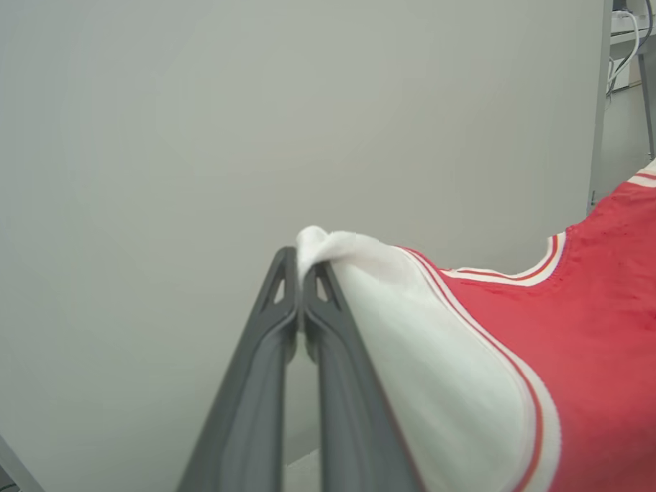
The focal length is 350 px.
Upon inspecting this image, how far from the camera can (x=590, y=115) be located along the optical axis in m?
0.656

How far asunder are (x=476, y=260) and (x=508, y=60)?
339 millimetres

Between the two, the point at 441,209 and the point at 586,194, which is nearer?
the point at 441,209

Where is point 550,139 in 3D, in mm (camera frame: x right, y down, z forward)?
(389, -188, 648)

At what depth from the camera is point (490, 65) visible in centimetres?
53.9

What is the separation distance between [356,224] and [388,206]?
2.52 inches

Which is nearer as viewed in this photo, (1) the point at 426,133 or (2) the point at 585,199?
(1) the point at 426,133

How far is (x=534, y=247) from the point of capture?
2.388ft

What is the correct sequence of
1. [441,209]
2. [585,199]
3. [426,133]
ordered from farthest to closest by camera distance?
[585,199] → [441,209] → [426,133]

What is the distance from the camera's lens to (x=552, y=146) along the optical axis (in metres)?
0.656

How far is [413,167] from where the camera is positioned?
560 millimetres

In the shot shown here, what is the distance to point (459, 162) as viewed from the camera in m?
0.593

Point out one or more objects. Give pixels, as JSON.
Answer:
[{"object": "plain pale grey partition panel", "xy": [186, 129]}]

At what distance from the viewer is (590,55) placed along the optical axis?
0.601m

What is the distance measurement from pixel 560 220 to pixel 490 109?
30.2 cm

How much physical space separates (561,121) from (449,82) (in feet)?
0.839

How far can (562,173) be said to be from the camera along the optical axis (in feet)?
2.272

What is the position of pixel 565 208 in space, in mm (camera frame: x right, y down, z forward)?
(464, -74, 732)
